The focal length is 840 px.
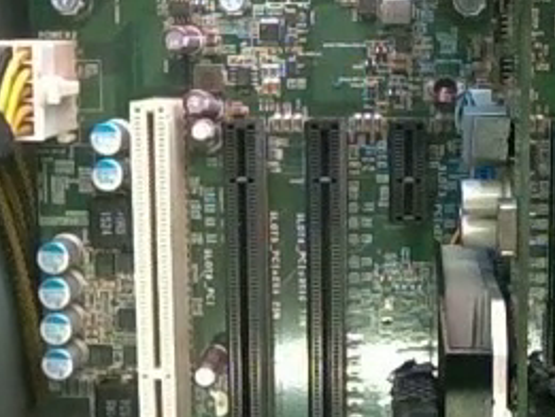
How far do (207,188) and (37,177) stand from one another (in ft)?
0.14

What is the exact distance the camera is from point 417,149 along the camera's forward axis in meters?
0.21

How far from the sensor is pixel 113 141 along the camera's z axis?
21.5cm

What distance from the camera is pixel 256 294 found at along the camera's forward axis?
0.728 ft

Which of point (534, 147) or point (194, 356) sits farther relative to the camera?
point (194, 356)

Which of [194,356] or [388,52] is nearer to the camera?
[388,52]

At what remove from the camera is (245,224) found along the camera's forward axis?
21.9 centimetres

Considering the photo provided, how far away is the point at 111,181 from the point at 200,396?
0.198 feet

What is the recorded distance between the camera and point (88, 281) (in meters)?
0.23

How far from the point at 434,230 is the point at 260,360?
0.185 feet

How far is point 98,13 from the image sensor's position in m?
0.21

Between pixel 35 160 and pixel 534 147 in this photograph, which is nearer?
pixel 534 147

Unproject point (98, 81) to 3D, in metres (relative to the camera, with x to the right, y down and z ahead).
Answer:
(-0.044, -0.032, 0.219)

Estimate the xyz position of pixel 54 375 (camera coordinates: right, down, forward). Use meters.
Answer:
(-0.055, 0.041, 0.227)

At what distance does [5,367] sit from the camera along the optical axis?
230 millimetres

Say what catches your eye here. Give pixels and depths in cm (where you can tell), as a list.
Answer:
- motherboard [347,58]: 20.7 cm
- gpu [473,349]

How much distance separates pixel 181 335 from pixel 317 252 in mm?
39

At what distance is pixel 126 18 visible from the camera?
215mm
